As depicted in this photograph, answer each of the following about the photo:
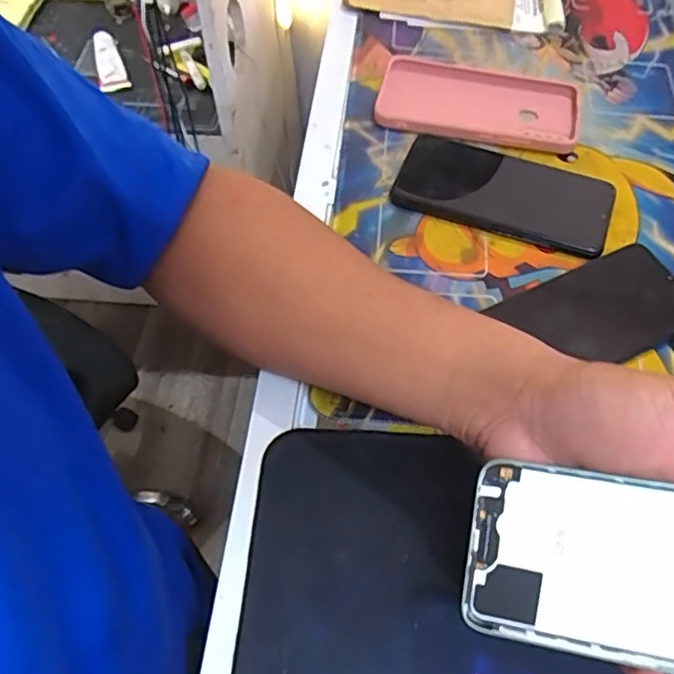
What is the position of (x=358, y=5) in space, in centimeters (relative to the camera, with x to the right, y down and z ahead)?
(2.4, -29.4, 57.5)

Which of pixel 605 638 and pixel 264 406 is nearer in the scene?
pixel 605 638

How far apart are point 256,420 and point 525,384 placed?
17.1 cm

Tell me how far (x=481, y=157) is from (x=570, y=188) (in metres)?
0.072

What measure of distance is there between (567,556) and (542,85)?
0.414 metres

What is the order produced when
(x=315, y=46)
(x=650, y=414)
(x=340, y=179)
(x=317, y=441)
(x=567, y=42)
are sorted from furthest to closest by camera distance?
(x=315, y=46)
(x=567, y=42)
(x=340, y=179)
(x=317, y=441)
(x=650, y=414)

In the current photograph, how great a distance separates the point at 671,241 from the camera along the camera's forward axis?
0.412 m

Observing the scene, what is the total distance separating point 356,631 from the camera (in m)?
0.278

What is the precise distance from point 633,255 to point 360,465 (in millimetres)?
244

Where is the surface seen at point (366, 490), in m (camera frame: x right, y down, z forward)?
(0.017, 0.087, 0.320)

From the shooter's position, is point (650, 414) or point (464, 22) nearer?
point (650, 414)

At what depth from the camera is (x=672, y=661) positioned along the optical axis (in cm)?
20.7

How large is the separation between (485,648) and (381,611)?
5.5cm

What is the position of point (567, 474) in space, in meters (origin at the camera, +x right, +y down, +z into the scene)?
(0.095, 0.057, 0.227)

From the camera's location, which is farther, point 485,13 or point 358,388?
point 485,13

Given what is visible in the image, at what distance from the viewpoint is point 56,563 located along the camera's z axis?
255mm

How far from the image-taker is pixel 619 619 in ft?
0.712

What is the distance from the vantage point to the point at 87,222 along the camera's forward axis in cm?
28.9

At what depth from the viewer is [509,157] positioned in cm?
45.7

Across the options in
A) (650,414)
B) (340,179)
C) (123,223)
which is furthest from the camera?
(340,179)

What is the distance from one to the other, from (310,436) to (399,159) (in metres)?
0.241

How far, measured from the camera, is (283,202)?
34.8 cm

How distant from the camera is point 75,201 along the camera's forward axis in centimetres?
28.1
